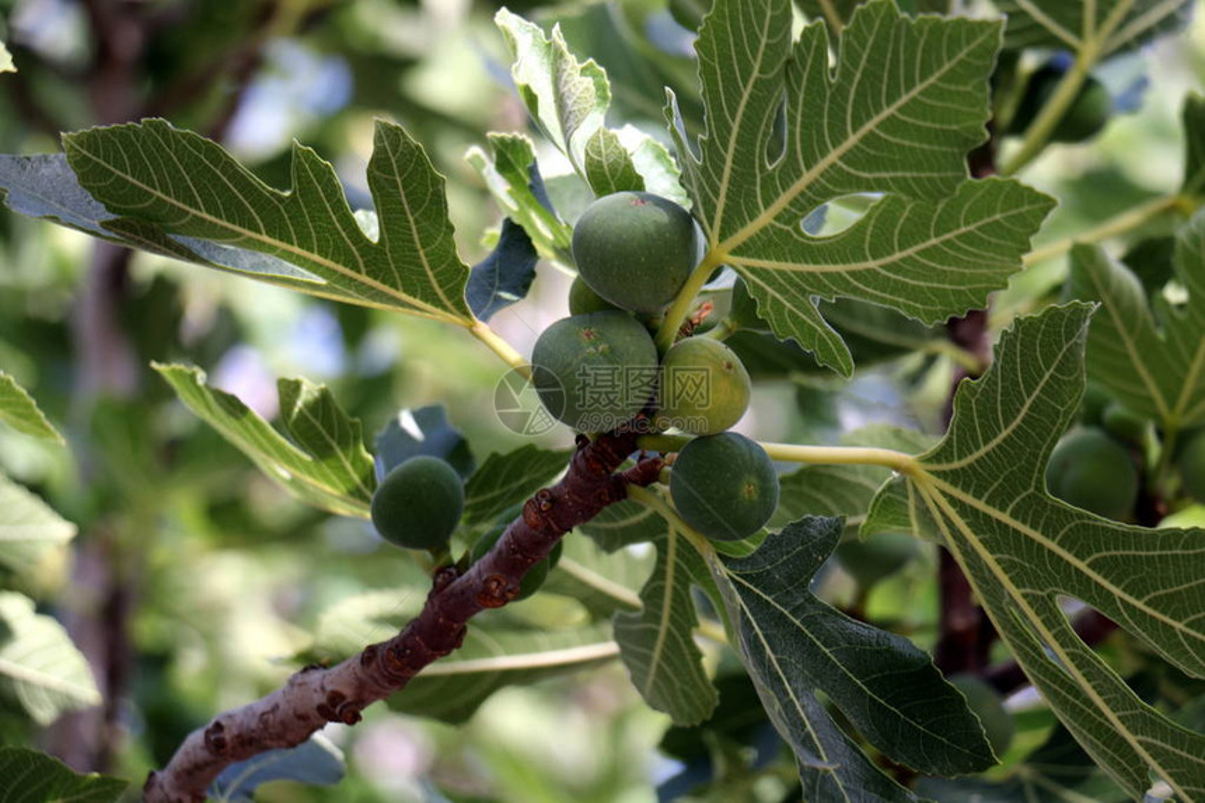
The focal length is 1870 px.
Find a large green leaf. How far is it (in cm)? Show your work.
Location: (282, 222)
Opposite edges: (69, 160), (467, 266)
Size in the image = sqrt((467 - 69)^2 + (266 - 160)^2) = 412 px
Physical size: about 13.4 cm
Depth = focal length * physical size / size in the image = 1870 * 13.4 / 412 = 60.8 cm
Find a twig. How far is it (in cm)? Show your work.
Location: (416, 638)
Opposite edges: (147, 802), (656, 457)
Size in the image = sqrt((656 - 147)^2 + (802 - 457)^2) = 615 px
Physical size: about 20.9 cm
Depth = focal length * physical size / size in the image = 1870 * 20.9 / 615 = 63.5 cm
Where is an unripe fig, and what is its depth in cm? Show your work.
Location: (635, 250)
Opposite edges: (577, 222), (688, 275)
Size in the image = sqrt((688 - 577)^2 + (275 - 222)^2) = 123 px
Physical size: about 3.8 cm
Depth = focal length * physical size / size in the image = 1870 * 3.8 / 123 = 57.8 cm
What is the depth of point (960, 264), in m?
0.577
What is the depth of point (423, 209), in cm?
61.2
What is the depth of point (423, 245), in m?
0.617
